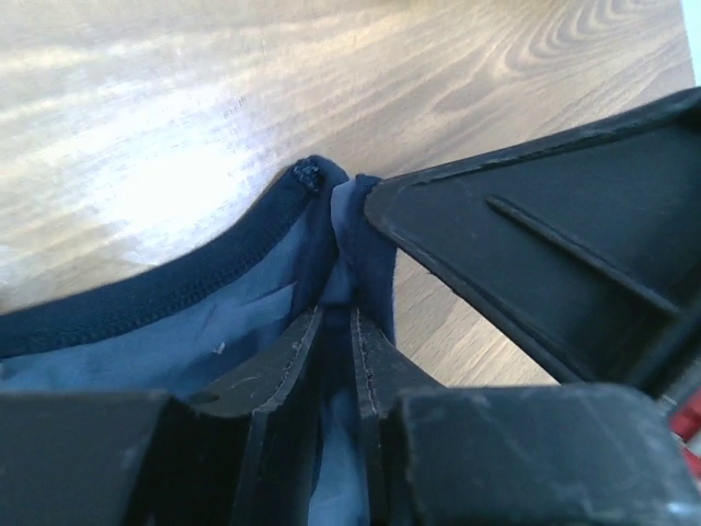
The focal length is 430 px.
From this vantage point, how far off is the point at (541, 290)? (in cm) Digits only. 9
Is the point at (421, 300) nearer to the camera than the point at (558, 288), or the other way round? point at (558, 288)
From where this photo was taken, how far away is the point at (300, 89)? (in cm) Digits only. 15
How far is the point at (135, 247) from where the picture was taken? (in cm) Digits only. 12
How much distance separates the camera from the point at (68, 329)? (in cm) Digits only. 11
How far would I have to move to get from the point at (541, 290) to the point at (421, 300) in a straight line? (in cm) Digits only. 10
